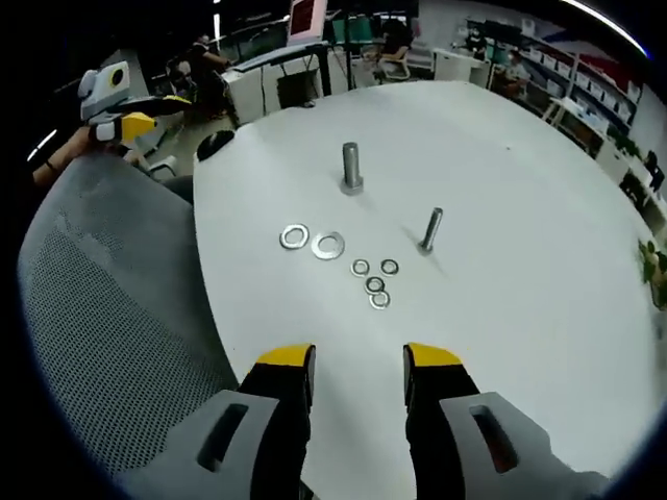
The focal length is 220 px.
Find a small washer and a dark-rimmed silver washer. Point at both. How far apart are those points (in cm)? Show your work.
Small washer: at (290, 228), depth ≈ 25.6 cm
Dark-rimmed silver washer: at (388, 266), depth ≈ 22.0 cm
Offset in the image plane ≈ 11.7 cm
Depth offset = 25.6 − 22.0 = 3.6 cm
Total distance = √(offset in the image plane² + depth offset²) = √(11.7² + 3.6²) = 12.2 cm
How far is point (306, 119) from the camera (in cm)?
44.7
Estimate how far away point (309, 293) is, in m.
0.210
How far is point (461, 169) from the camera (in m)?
0.306
